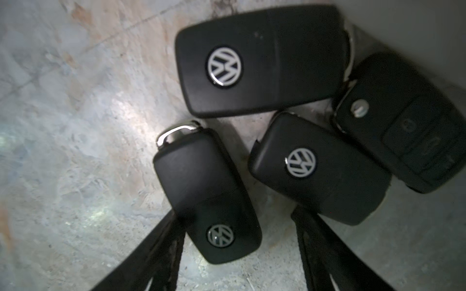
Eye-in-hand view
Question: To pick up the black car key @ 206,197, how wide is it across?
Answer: 3.5 centimeters

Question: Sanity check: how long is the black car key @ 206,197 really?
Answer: 6.4 centimeters

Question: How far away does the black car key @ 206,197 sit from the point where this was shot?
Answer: 7.7 centimeters

